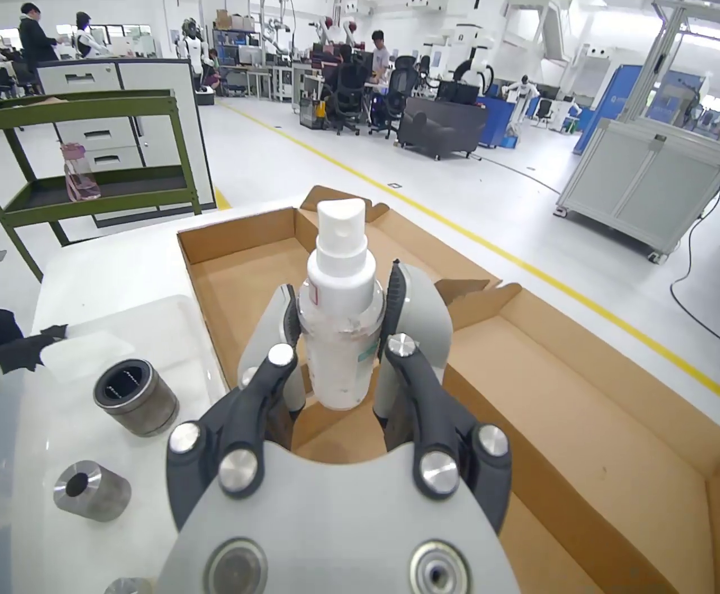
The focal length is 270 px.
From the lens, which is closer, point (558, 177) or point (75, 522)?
point (75, 522)

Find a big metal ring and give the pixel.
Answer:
(134,399)

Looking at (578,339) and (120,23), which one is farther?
(120,23)

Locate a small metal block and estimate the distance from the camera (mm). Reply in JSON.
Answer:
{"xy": [93, 490], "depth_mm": 189}

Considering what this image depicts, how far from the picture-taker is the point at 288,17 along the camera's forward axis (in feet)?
15.99

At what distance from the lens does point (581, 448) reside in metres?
0.23

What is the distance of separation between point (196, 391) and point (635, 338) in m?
1.78

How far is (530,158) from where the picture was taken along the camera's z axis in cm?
344.7

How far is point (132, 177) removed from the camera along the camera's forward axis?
1.16 meters

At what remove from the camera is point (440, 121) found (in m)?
2.87

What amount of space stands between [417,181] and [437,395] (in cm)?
265.5

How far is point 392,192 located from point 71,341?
7.346ft

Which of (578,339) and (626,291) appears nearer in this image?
(578,339)

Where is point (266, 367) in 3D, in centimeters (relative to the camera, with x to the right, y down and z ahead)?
(-2.6, 2.5, 8.4)

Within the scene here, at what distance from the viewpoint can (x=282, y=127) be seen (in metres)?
3.70

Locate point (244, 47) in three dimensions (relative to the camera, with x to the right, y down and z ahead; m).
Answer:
(-1.970, -4.413, 4.702)

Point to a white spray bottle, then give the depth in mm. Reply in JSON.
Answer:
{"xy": [340, 337], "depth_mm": 107}

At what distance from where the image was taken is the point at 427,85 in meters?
3.30

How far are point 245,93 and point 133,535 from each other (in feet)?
21.45

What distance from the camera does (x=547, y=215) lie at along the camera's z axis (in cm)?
213.6
